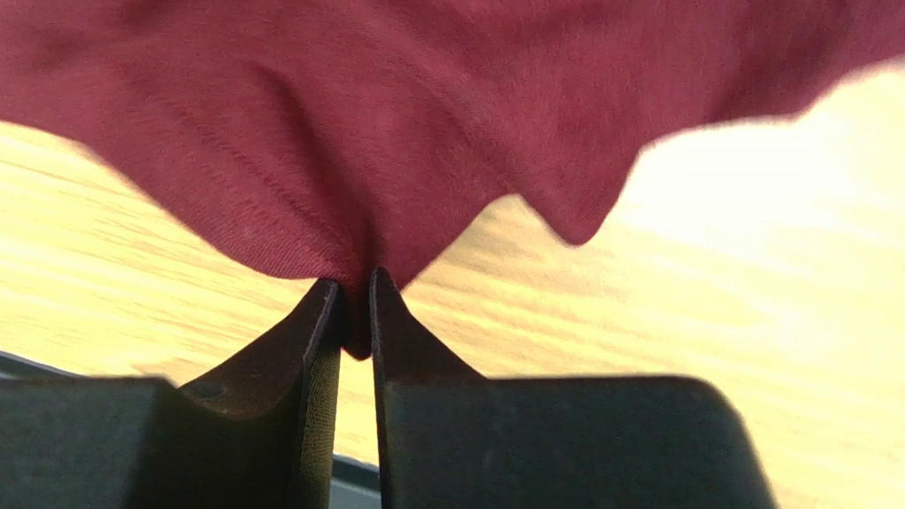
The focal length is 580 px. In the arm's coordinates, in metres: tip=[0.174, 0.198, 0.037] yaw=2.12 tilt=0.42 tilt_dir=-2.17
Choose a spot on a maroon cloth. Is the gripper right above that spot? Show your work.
Maroon cloth: pixel (341, 216)
Spot straight below the gripper: (372, 243)
Gap right in the image ≈ -0.008 m
Gap up in the image ≈ 0.008 m
Image right, in the arm's axes = (cos(yaw), sin(yaw)) = (cos(2.12), sin(2.12)) = (-0.522, 0.853)
Image up, in the arm's axes = (-sin(yaw), cos(yaw)) = (-0.853, -0.522)
Move = gap right * image right + gap up * image up = -0.008 * (-0.522, 0.853) + 0.008 * (-0.853, -0.522) = (-0.003, -0.011) m
Goal = tip + move = (0.174, 0.198) + (-0.003, -0.011) = (0.171, 0.187) m
Length of the move = sqrt((-0.003)^2 + (-0.011)^2) = 0.011 m
Lined up (within 0.02 m)? 0.011 < 0.02, so yes
